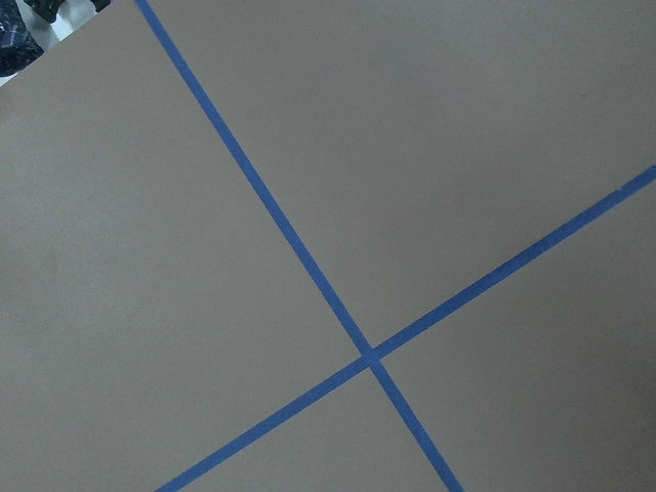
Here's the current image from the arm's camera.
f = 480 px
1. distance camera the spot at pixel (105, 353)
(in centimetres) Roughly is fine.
about 42 centimetres
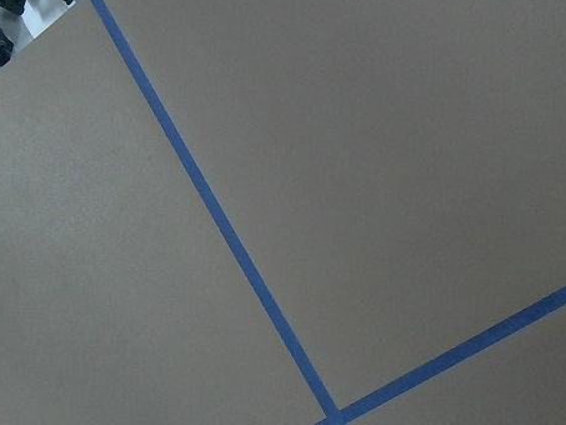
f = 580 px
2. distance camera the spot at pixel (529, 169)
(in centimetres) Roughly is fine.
about 39 centimetres
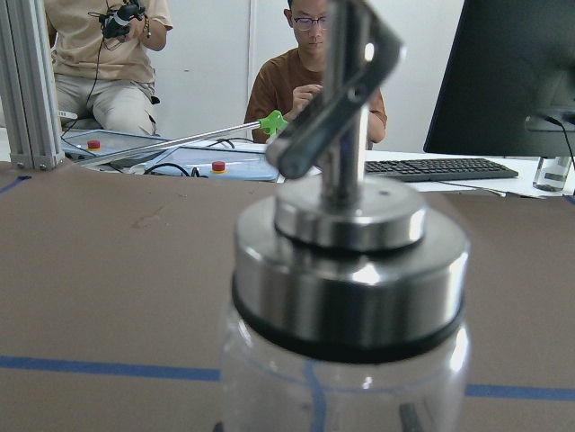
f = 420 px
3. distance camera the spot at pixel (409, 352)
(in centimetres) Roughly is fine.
about 8 centimetres
